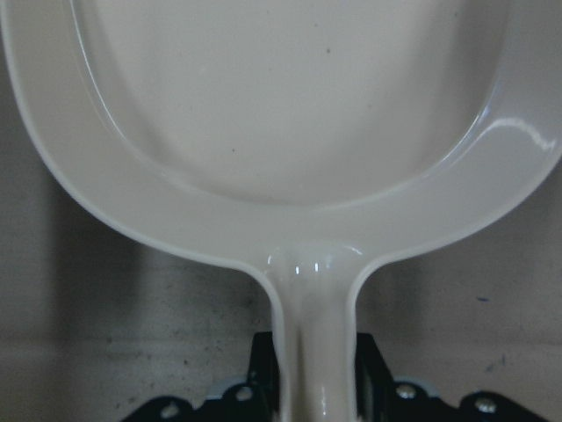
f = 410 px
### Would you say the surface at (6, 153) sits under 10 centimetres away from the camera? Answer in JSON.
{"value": false}

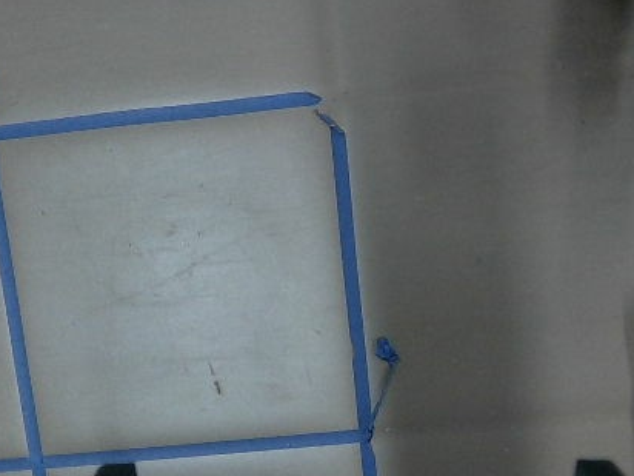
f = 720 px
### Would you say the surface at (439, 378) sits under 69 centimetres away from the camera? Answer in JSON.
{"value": true}

